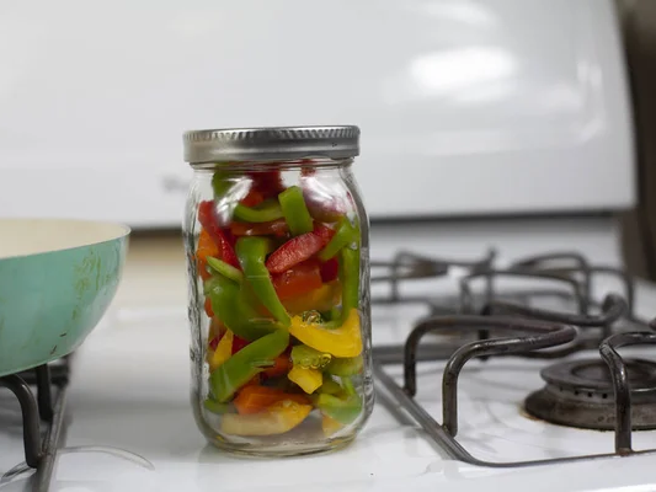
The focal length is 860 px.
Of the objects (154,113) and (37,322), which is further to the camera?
(154,113)

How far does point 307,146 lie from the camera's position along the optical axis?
0.46m

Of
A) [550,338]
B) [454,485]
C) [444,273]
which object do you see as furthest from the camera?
[444,273]

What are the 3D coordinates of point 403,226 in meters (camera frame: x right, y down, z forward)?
(0.08, -0.02, 0.96)

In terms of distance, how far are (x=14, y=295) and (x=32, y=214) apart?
1.54 ft

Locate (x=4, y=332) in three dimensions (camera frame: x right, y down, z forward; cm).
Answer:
(-16, 4, 42)

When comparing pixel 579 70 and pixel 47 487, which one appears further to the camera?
pixel 579 70

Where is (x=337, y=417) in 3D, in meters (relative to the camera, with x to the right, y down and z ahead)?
(0.01, 0.09, 0.47)

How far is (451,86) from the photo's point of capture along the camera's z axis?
94cm

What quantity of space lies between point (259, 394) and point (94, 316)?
0.34 feet

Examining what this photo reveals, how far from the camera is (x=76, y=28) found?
2.90ft

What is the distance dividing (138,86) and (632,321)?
534 millimetres

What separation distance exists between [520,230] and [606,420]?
482 millimetres

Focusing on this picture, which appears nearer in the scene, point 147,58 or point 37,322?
point 37,322

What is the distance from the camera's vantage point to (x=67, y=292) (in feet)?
1.46

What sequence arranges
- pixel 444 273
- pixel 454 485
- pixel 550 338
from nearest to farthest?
pixel 454 485 → pixel 550 338 → pixel 444 273

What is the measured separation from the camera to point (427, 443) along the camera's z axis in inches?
19.0

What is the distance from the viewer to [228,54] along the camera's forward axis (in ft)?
2.97

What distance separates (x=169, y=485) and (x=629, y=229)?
0.87 m

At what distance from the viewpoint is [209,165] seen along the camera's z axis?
1.58 feet

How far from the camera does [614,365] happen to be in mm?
473

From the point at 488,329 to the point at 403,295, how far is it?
0.32 meters

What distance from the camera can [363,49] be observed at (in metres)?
0.93
